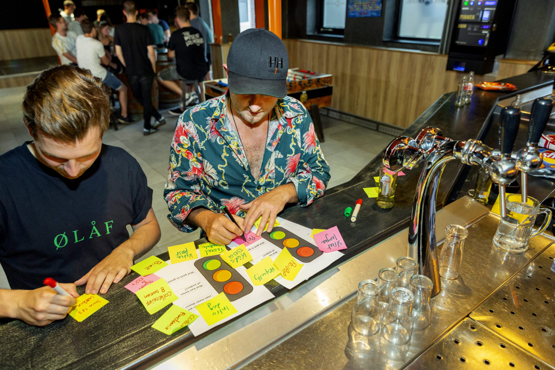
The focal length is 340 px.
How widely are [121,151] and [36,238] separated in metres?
0.42

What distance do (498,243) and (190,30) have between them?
17.4 feet

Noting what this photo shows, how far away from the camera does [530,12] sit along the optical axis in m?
3.88

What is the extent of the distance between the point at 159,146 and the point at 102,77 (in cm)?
154

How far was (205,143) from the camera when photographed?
1.48m

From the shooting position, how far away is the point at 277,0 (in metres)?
6.64

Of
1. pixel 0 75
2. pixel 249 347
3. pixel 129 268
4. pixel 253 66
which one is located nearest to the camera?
pixel 249 347

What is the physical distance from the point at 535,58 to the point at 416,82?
1336mm

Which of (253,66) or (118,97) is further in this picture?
(118,97)

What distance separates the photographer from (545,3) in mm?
3719

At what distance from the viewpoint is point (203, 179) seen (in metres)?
1.55

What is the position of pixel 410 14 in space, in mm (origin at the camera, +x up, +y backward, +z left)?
(2484, -4973, -1933)

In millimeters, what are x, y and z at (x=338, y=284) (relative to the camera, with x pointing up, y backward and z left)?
(-297, -1017, -183)

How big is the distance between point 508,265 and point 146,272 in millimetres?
1151

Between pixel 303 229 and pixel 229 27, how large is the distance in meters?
6.51

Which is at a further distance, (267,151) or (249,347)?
(267,151)

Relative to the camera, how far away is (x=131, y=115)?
620 cm

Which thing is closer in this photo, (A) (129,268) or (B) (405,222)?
(A) (129,268)

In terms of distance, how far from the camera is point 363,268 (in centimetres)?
107

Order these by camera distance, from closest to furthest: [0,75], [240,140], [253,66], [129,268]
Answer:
[129,268] → [253,66] → [240,140] → [0,75]

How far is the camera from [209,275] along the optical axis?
1.02 meters

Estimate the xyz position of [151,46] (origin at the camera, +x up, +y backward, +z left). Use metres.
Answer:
(2.06, -5.10, 1.89)

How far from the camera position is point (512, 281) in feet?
3.45
